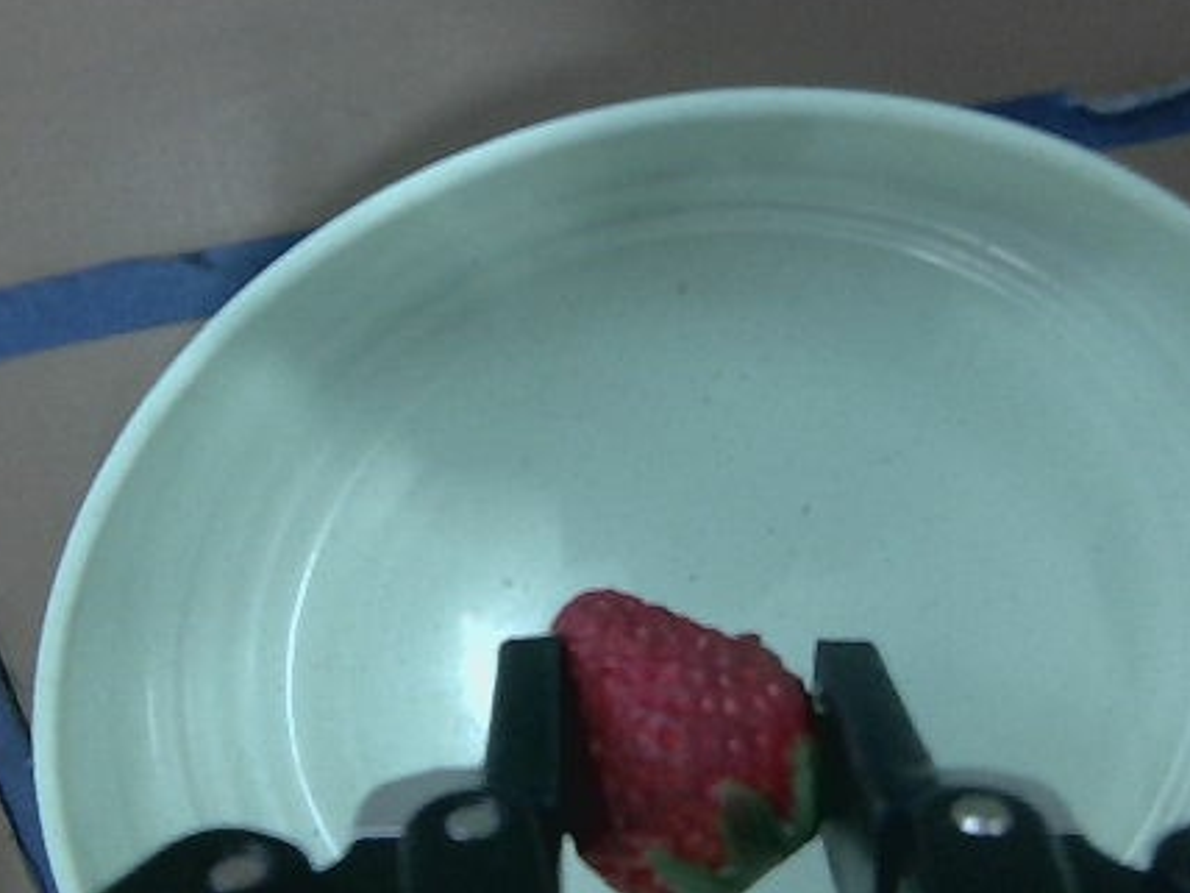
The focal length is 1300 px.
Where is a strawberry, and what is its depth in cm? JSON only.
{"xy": [693, 713], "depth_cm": 14.1}
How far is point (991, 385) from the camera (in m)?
0.184
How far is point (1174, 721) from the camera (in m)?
0.203
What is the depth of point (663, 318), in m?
0.178
